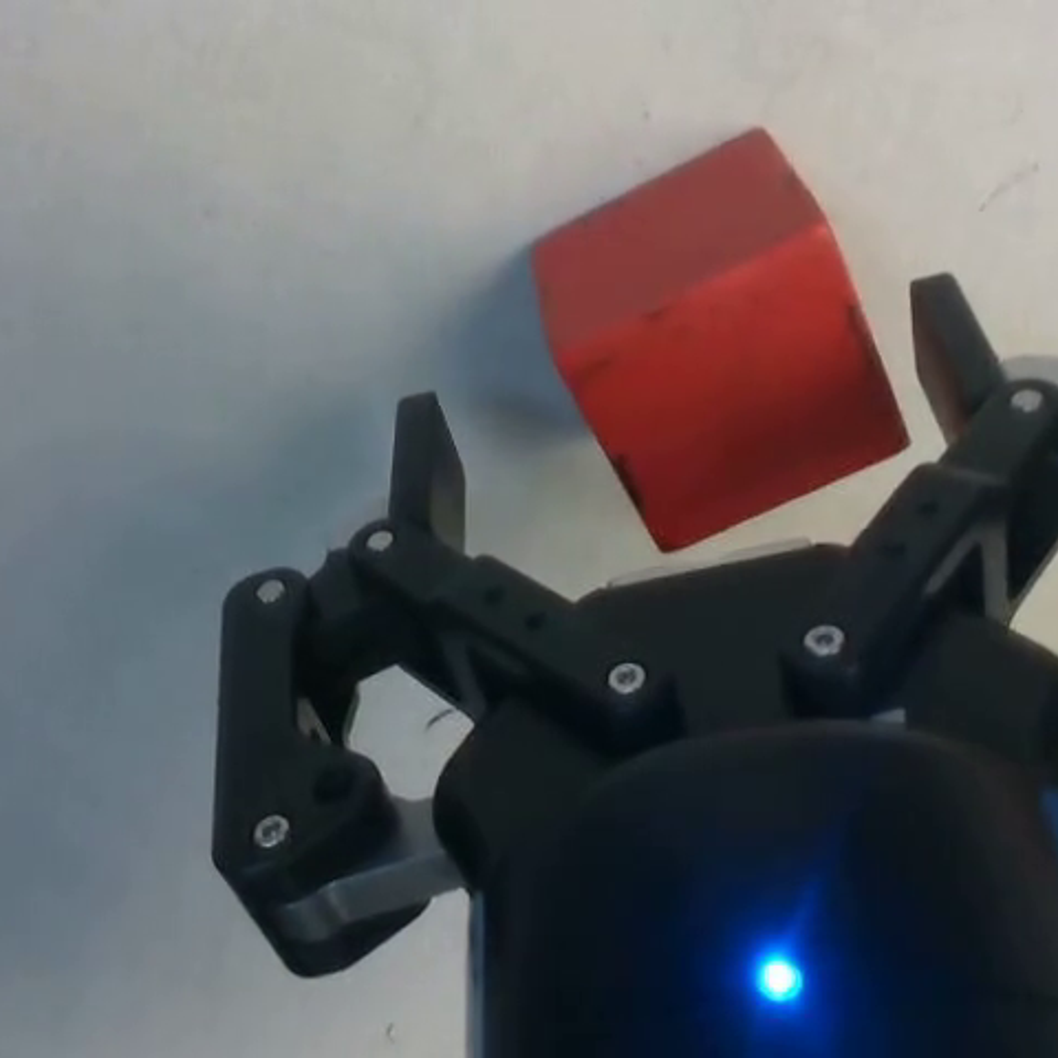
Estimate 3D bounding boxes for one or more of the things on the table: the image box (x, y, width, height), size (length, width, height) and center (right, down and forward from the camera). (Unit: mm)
1. red cube: [533, 130, 375, 421], [49, 48, 52], [34, -37, 253] mm

